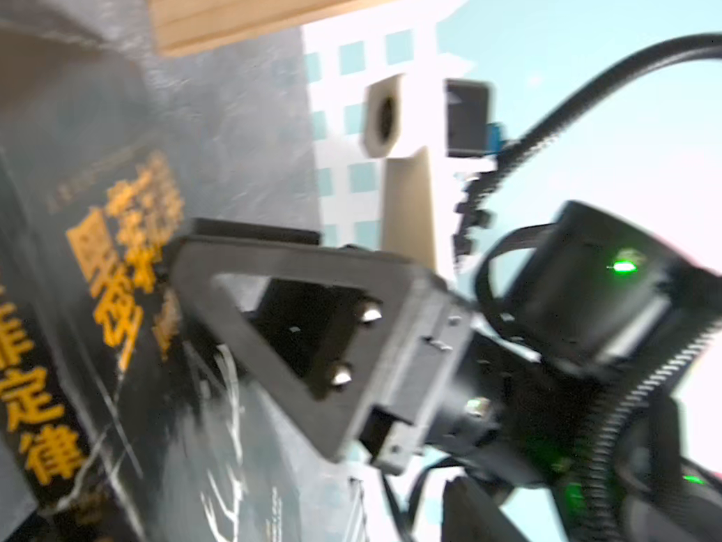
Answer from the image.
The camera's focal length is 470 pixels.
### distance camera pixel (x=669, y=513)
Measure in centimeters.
21.7 cm

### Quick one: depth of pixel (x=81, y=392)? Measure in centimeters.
6.7 cm

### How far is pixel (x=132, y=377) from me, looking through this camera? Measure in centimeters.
9.2 cm

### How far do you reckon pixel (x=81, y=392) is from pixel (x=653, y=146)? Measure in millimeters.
517 mm

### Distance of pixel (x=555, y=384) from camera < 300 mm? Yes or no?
Yes

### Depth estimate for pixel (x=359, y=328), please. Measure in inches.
6.2 in

